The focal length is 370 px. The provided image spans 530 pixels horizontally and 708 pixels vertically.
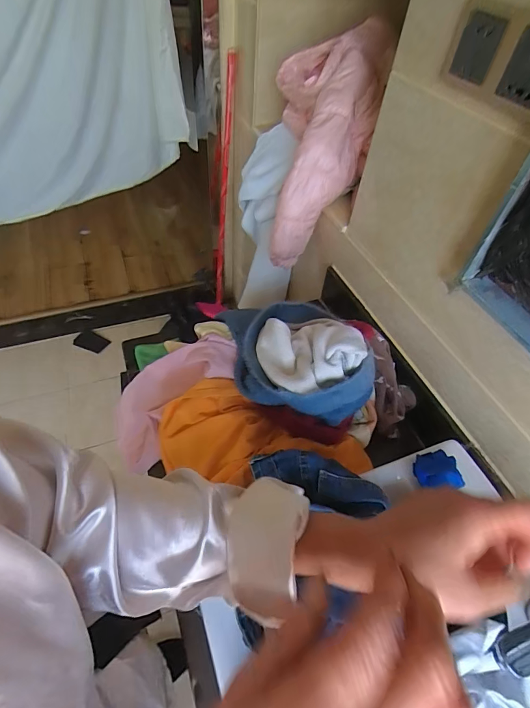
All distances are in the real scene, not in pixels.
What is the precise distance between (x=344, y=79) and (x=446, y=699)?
0.872 m

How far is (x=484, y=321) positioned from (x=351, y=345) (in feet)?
0.646

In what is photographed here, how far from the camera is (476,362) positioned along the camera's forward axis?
0.573 m

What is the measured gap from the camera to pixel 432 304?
61.4cm

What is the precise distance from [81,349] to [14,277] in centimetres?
61.6

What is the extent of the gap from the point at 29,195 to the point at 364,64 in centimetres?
114.7

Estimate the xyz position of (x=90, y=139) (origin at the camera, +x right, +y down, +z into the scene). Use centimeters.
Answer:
(-48.2, -59.2, 103.3)

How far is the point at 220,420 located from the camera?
2.132 feet

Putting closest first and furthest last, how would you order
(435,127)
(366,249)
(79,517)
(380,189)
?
1. (79,517)
2. (435,127)
3. (380,189)
4. (366,249)

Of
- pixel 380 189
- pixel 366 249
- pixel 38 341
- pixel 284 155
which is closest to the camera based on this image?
pixel 380 189

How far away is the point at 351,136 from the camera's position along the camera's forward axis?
77.4cm

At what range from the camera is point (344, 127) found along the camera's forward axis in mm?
751

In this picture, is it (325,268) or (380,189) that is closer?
(380,189)

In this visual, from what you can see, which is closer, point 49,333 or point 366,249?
point 366,249

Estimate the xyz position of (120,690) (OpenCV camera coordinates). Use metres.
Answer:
(-0.108, 0.250, 0.278)

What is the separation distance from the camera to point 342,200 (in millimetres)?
857

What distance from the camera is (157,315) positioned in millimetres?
1734

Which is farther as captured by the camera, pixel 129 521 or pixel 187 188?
pixel 187 188

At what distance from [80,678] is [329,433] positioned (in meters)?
0.454

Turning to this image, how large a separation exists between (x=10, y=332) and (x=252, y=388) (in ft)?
4.739

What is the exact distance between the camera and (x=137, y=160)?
1.205 m

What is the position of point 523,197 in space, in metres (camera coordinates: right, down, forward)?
(0.286, -0.173, 0.413)

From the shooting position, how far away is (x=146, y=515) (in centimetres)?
26.8
